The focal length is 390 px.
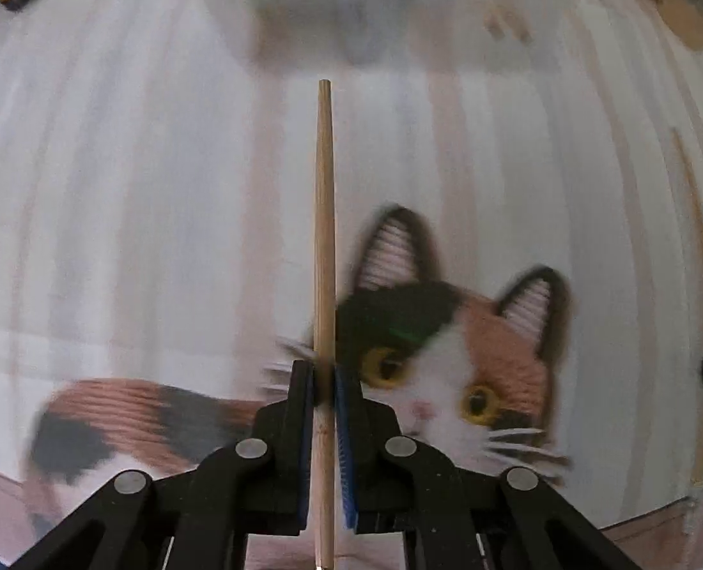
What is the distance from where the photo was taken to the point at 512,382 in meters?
0.142

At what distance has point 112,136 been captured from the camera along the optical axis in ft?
0.535

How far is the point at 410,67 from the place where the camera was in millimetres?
160

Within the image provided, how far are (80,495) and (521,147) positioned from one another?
0.270 metres

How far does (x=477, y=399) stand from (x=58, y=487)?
0.209m

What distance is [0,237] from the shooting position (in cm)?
15.9

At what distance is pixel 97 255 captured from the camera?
0.155 meters

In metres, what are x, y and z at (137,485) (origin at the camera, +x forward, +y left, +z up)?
(0.059, 0.040, -0.039)

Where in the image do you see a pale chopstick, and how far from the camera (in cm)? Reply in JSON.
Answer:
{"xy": [324, 244], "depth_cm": 13.3}

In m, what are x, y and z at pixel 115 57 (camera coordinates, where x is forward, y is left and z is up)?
(0.170, 0.137, 0.134)

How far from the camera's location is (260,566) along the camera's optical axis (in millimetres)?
136

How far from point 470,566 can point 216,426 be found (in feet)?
0.403

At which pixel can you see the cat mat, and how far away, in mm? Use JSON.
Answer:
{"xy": [452, 346], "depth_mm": 145}

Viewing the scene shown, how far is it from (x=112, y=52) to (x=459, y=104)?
0.201 m

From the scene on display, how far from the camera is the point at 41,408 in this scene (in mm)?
146

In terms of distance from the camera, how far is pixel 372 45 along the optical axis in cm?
16.1
